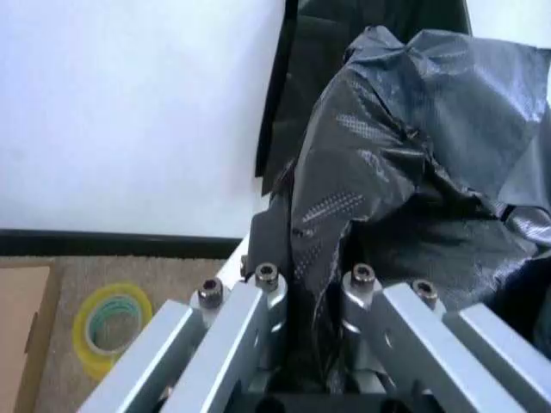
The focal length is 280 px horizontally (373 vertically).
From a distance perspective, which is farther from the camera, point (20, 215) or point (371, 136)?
point (20, 215)

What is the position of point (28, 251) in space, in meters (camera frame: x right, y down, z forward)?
(-0.465, 0.063, 0.525)

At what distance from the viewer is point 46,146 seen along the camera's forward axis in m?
0.43

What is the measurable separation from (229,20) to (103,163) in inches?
10.99

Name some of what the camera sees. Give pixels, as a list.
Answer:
- garbage bag (405, 163)

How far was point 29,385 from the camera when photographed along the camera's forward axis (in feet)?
1.33

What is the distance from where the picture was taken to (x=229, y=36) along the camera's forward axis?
40.1cm

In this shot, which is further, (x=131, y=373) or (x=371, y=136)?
(x=371, y=136)

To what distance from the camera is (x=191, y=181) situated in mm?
525

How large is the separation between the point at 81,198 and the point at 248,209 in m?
0.31

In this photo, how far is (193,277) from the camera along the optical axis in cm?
61.1

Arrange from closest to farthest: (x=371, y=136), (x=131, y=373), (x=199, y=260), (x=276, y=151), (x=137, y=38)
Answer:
(x=131, y=373) → (x=371, y=136) → (x=137, y=38) → (x=276, y=151) → (x=199, y=260)

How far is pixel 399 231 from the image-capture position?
0.11 meters

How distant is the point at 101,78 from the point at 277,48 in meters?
0.26

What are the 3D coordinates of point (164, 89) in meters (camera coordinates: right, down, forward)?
(-0.166, -0.135, 0.422)

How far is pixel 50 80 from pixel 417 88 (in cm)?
46.8

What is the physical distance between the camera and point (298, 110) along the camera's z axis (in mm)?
436

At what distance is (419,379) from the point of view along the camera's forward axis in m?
0.07
